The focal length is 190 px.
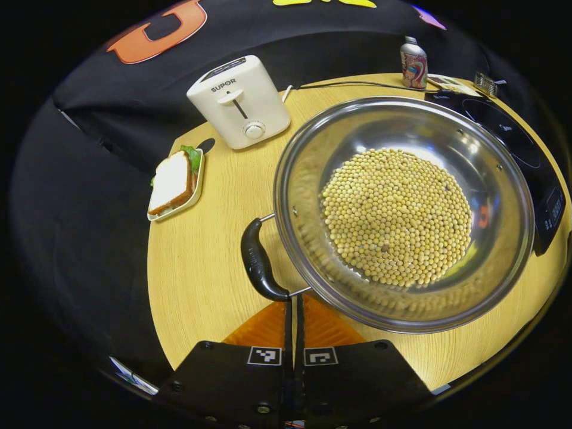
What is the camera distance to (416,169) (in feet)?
0.603

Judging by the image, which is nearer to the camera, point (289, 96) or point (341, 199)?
point (341, 199)

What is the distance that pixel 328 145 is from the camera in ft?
0.654

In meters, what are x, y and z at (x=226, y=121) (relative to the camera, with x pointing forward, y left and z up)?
(0.242, 0.091, 0.155)

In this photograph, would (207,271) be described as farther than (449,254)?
Yes

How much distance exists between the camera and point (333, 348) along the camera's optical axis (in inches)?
2.40

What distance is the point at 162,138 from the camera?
0.450m

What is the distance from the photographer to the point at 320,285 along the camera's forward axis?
0.118 metres

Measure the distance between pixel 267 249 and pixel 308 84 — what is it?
470 millimetres

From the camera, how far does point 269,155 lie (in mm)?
282

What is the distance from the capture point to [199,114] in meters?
0.423

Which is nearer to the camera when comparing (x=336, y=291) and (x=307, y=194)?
(x=336, y=291)

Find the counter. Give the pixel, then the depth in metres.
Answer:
[205, 262], 0.231 metres

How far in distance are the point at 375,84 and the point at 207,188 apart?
438 mm

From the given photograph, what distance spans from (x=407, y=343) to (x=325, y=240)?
0.485 ft

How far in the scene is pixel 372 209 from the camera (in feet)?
0.601

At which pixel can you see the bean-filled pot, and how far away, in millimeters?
[402, 214], 170 millimeters

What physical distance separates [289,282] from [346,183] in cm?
13.8

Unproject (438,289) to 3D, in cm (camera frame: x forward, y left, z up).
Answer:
(11.9, -13.8, -7.8)
